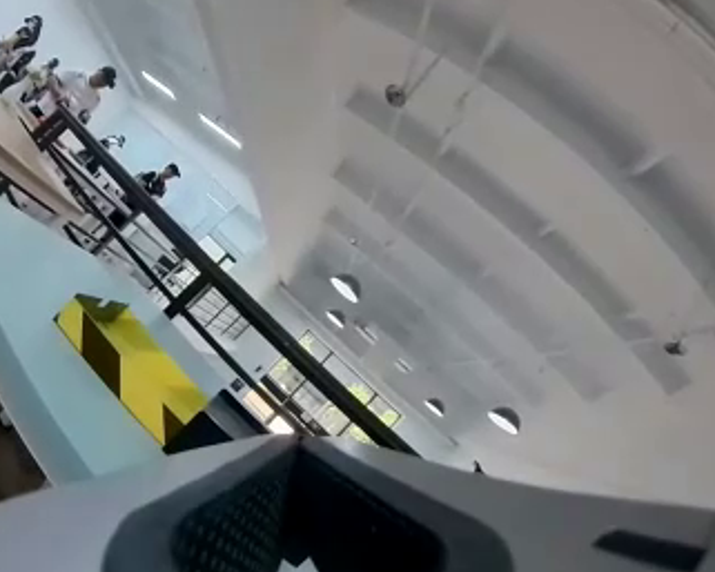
From the camera, how far is pixel <96, 363>?
~1.2ft
How far is pixel <504, 121> located from pixel <7, 81>?
~18.4ft
How far off is pixel <471, 168> from whoever took this picture?
~12.0ft
Pixel <533, 225> is how far from the camera?
~12.1ft
Quick one: depth of pixel <504, 121>?
~9.6ft
How far is pixel <533, 205> to pixel <96, 363>?
~13.1ft
